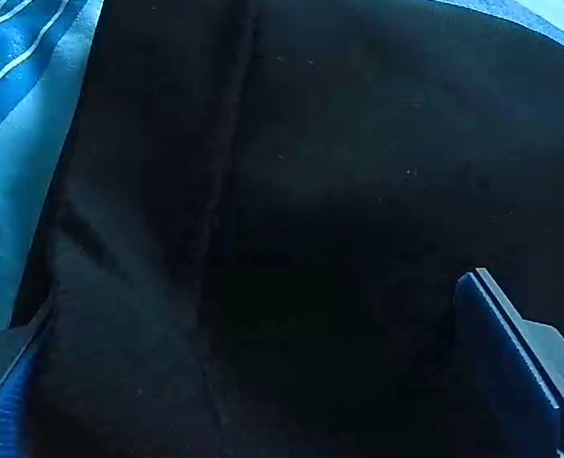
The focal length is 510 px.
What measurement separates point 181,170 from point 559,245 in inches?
4.53

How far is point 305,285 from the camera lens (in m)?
0.12

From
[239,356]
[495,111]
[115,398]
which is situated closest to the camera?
[115,398]

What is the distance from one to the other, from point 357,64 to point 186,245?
7.1 centimetres

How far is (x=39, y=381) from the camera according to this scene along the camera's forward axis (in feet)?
0.29

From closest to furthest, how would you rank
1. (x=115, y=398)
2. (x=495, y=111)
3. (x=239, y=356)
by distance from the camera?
(x=115, y=398), (x=239, y=356), (x=495, y=111)

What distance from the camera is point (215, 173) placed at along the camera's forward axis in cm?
12.1

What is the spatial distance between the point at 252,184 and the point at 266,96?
0.081 feet

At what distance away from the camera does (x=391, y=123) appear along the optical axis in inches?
5.40

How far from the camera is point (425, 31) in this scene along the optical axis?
0.15 metres

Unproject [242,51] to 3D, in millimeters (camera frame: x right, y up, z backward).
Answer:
(-11, 47, -130)

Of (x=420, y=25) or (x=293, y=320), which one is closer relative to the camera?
(x=293, y=320)

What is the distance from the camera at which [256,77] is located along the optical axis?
130 mm

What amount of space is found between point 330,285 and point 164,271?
39mm

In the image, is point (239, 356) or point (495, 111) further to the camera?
point (495, 111)

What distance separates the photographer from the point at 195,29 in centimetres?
13.0

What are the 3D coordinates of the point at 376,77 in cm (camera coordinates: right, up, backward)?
(2.8, 4.3, -14.1)

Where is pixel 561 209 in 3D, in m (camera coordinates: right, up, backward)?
(0.090, 0.003, -0.146)

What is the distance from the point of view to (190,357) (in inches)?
4.24

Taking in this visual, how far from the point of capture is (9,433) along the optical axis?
0.08 meters

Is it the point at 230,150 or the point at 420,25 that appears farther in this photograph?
the point at 420,25

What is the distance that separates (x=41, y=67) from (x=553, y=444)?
0.16 metres

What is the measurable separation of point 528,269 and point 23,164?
14.8cm
